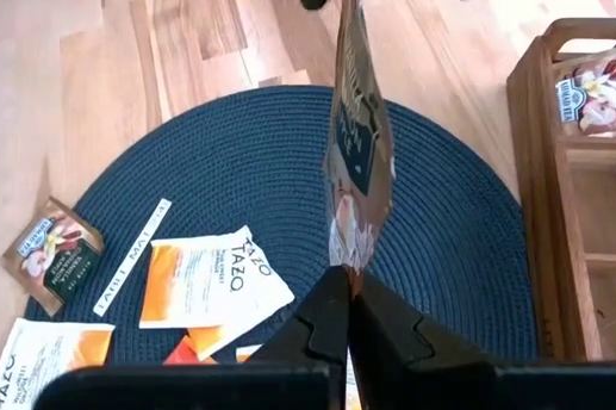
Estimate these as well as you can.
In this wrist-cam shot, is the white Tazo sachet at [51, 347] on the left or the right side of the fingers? To line up with the white Tazo sachet at [51, 347], the gripper must shift left.
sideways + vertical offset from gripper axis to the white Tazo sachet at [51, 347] The alignment correction needed for the white Tazo sachet at [51, 347] in gripper coordinates is 7.7 inches left and 4.9 inches down.
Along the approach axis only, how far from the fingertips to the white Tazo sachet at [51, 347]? The approach-axis offset between the TCP and the white Tazo sachet at [51, 347] is 4.8 inches.
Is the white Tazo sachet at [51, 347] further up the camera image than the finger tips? No.
